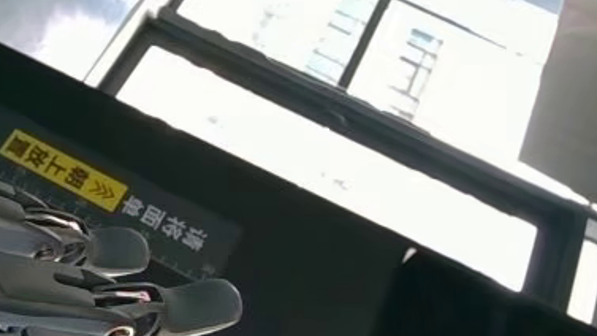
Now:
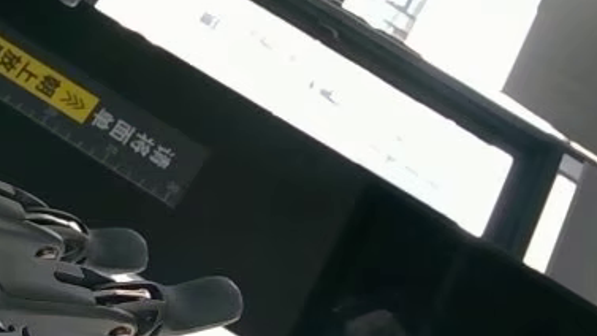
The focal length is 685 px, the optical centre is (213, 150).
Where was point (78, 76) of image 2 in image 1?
[105, 166]
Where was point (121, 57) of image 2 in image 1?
[145, 143]
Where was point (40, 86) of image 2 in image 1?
[69, 178]
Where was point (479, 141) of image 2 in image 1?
[500, 213]
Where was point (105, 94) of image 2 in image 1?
[132, 181]
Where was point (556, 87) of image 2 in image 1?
[572, 152]
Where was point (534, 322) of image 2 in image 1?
out of view
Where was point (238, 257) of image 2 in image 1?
[279, 334]
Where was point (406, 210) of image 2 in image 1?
[444, 272]
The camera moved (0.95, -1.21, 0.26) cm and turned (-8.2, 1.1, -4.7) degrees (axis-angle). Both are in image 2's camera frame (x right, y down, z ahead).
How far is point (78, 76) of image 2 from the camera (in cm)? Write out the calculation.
In image 1: (105, 166)
Lens distortion: small
Without the rotation = (105, 166) rotated by (8.2, -1.1, 4.7) degrees = (94, 58)
Parallax in y = 58 - 76 = -18 px
Pixels from centre = 58 - 150 = -92 px
Depth = (focal length * move down - pixels from centre * move ahead) / parallax = (685 * (-1.21) - (-92) * 0.26) / (-18) = (-828.85 - (-23.92)) / (-18) = -804.93 / (-18) = 44.7 cm
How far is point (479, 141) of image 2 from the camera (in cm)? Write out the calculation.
In image 1: (500, 213)
Lens distortion: small
Without the rotation = (500, 213) rotated by (8.2, -1.1, 4.7) degrees = (481, 137)
Parallax in y = 137 - 141 = -4 px, too small to triangulate
Estimated depth: about 266.1 cm
